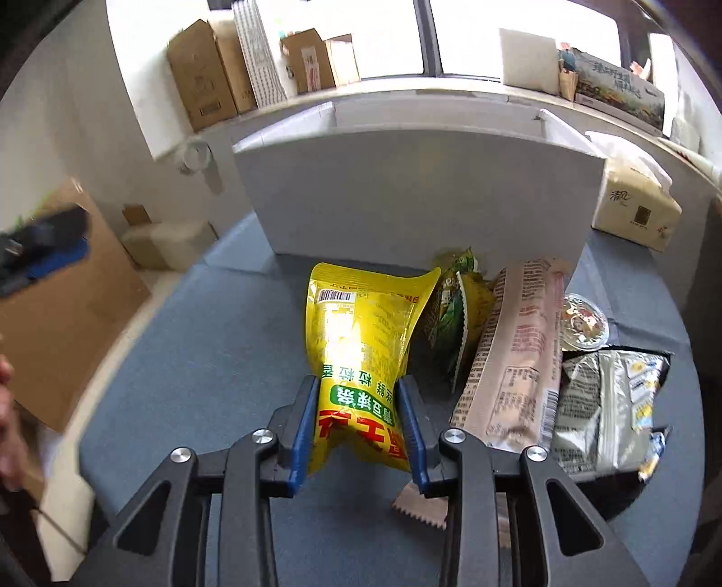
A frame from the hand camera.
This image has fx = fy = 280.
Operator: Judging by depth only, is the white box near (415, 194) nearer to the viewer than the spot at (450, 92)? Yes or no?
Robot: yes
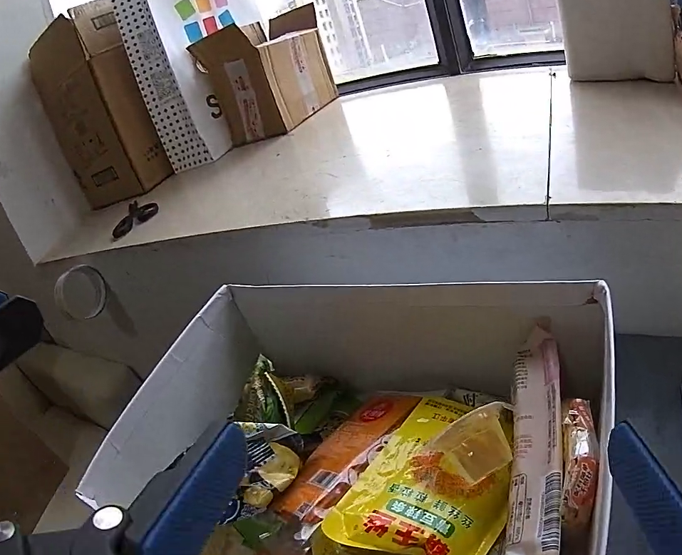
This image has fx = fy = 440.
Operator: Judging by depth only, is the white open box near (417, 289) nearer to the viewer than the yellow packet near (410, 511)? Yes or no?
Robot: no
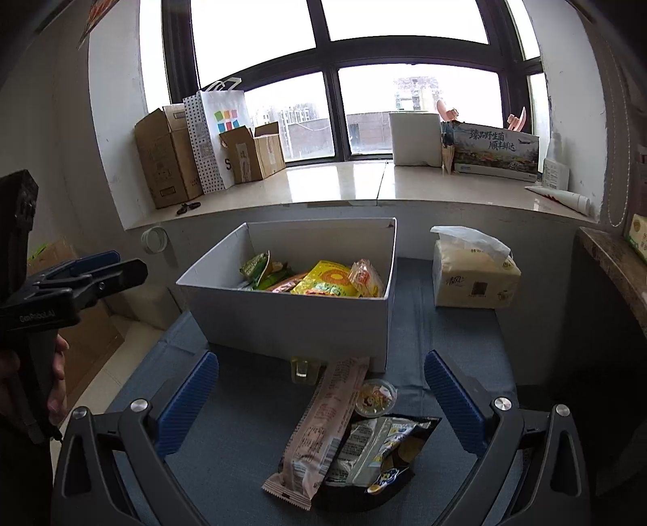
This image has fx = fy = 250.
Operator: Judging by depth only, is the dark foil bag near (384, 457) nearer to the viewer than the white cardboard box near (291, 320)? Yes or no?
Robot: yes
